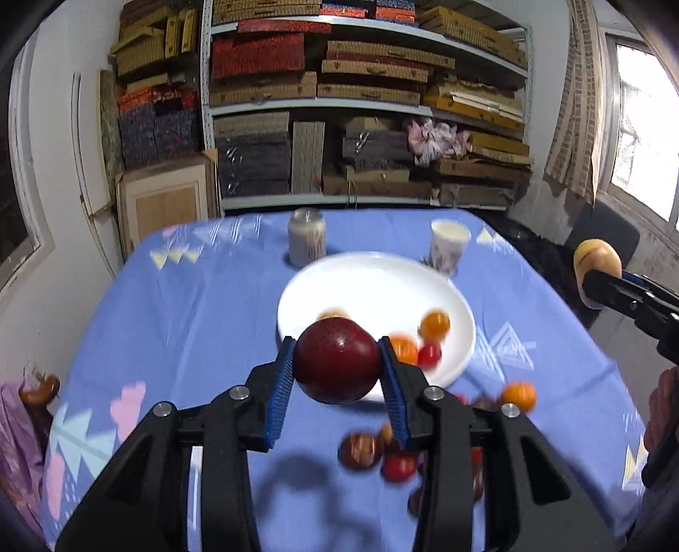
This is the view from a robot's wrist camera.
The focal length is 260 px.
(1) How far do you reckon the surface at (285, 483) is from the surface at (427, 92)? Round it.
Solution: My estimate is 166 cm.
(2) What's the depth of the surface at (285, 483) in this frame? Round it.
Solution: Around 18 cm.
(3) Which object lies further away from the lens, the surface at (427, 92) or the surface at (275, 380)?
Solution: The more distant is the surface at (427, 92).
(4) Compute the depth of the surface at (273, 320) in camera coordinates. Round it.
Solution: Maybe 35 cm.
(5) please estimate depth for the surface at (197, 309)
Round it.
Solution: Close to 36 cm.
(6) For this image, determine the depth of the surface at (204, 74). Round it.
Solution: About 86 cm.
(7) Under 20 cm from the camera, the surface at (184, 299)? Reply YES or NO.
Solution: NO
